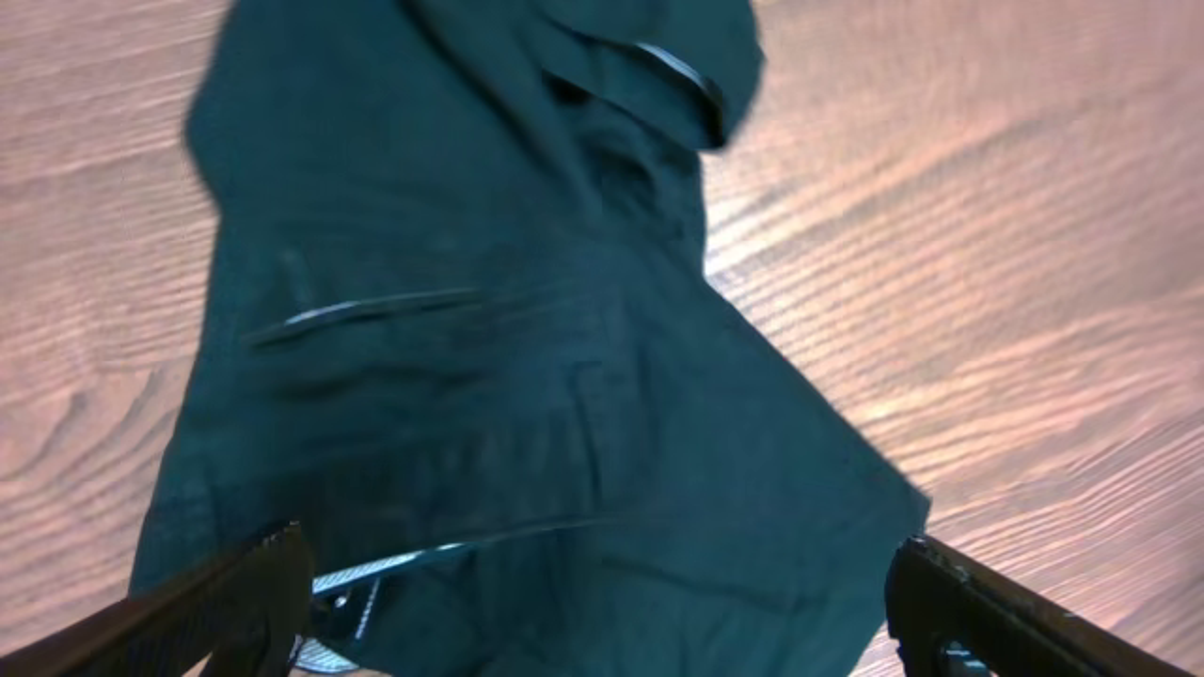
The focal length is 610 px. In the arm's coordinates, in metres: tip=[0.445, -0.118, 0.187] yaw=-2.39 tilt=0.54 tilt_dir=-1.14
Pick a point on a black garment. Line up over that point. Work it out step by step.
Black garment: pixel (486, 378)
Where the gripper would land: (524, 435)
Offset right in the picture ≈ -0.019 m
Offset up in the picture ≈ 0.026 m
Picture right, in the arm's axes = (cos(yaw), sin(yaw)) = (cos(-2.39), sin(-2.39)) = (-0.731, -0.683)
Picture up, in the arm's axes = (-sin(yaw), cos(yaw)) = (0.683, -0.731)
Move = offset right × picture right + offset up × picture up = -0.019 × (-0.731, -0.683) + 0.026 × (0.683, -0.731) = (0.032, -0.006) m
Target = tip + move = (0.445, -0.118) + (0.032, -0.006) = (0.477, -0.124) m
Distance to move = √(0.032² + (-0.006)²) = 0.033 m
Lined up already (within 0.02 m)? 0.033 ≥ 0.02, so no
